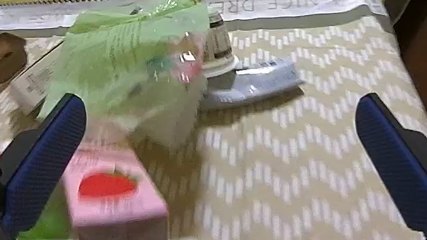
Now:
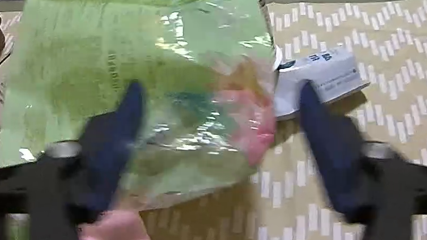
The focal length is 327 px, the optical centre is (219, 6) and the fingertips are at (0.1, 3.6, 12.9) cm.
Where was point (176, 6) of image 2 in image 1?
[152, 19]
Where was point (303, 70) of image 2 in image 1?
[254, 73]
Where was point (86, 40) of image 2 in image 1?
[99, 44]
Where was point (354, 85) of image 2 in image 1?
[292, 82]
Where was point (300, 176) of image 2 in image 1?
[250, 143]
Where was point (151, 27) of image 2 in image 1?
[136, 32]
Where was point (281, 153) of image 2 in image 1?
[236, 129]
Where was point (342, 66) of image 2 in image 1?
[284, 70]
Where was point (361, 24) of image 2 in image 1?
[306, 43]
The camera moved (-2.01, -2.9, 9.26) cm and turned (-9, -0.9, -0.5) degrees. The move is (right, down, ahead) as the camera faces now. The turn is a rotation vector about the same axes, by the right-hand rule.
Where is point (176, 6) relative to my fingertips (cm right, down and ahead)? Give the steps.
Match in image 1: (152, 19)
Lens distortion: small
Without the rotation = (152, 19) rotated by (9, 0.9, 0.5) degrees = (157, -33)
Disparity in y = -33 − 6 = -39 px
Pixels from centre = -33 − 6 = -39 px
Depth = (focal length × move down − pixels from centre × move ahead) ÷ disparity = (327 × (-2.9) − (-39) × 9.26) ÷ (-39) = (-948.3 − (-361.14)) ÷ (-39) = -587.16 ÷ (-39) = 15.1 cm
Right of the camera = (x − centre x) × depth ÷ focal length = (176 − 219) × 15.1 ÷ 327 = -2.0 cm
Down from the camera = (y − centre y) × depth ÷ focal length = (6 − 6) × 15.1 ÷ 327 = 0.0 cm
From the fingertips = (right, down, depth) − fingertips = (-2.0, 0.0, 15.1) − (0.1, 3.6, 12.9) = (-2.1, -3.6, 2.2) cm
Would the fingertips close on that exact spot? no
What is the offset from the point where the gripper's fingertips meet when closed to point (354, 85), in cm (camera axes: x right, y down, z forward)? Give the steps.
Match in image 1: (292, 82)
Lens distortion: too large to triangulate
Estimated depth ≈ 20.8 cm
Right of the camera ≈ 9.4 cm
Down from the camera ≈ 5.5 cm
From the fingertips = (right, down, depth) − fingertips = (9.4, 5.5, 20.8) − (0.1, 3.6, 12.9) = (9.3, 1.9, 7.9) cm
Would the fingertips close on that exact spot? no
